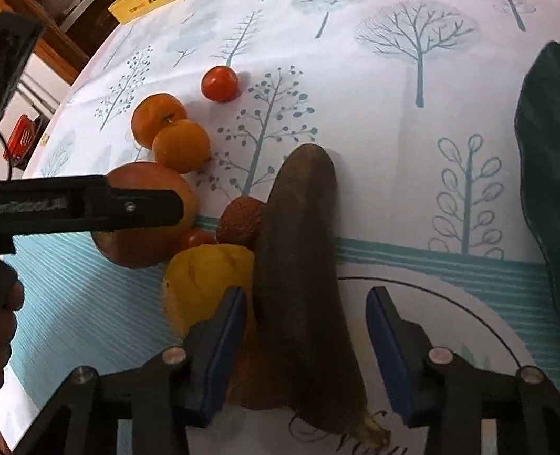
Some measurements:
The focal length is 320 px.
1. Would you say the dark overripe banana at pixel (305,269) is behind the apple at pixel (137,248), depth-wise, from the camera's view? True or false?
False
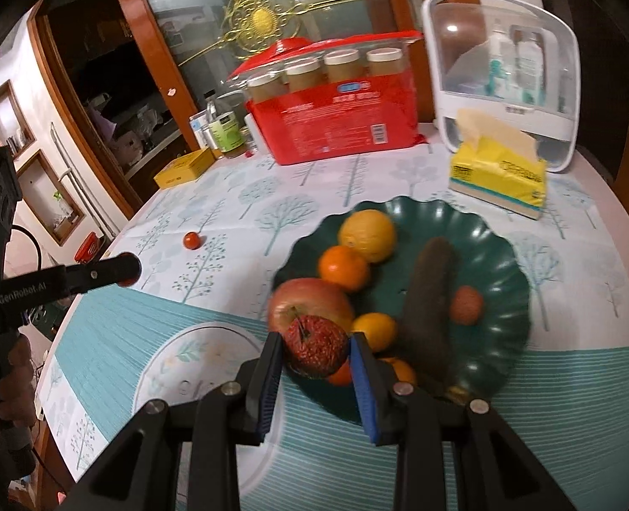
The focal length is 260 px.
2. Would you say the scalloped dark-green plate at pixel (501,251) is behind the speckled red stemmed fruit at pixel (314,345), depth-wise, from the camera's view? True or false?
True
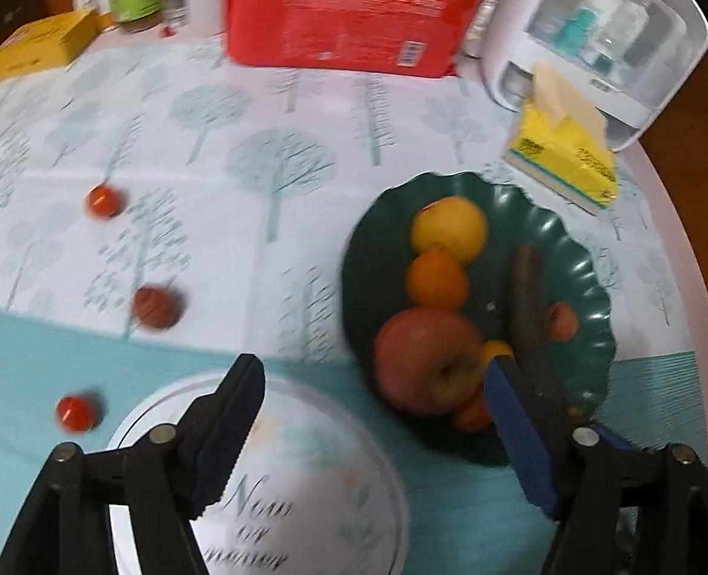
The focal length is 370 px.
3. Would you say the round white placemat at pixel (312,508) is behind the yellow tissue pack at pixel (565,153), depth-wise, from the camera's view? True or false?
False
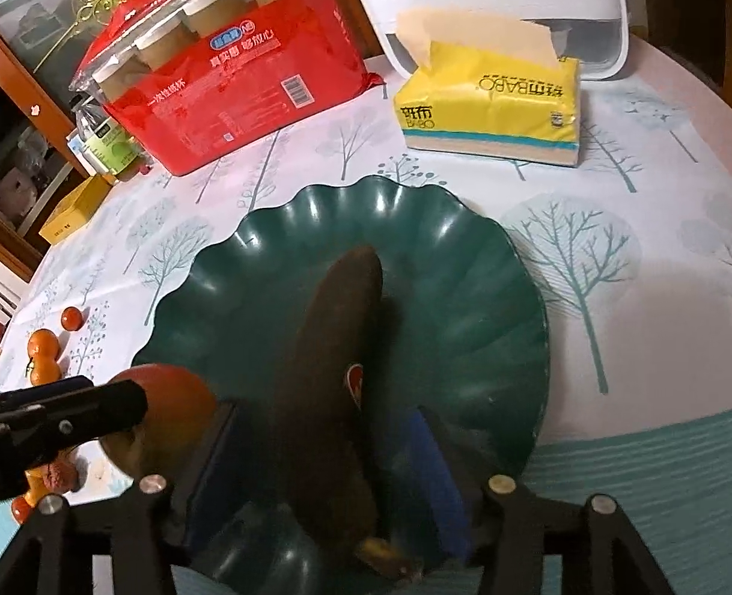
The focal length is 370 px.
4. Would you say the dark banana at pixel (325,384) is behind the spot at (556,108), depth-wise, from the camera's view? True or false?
False
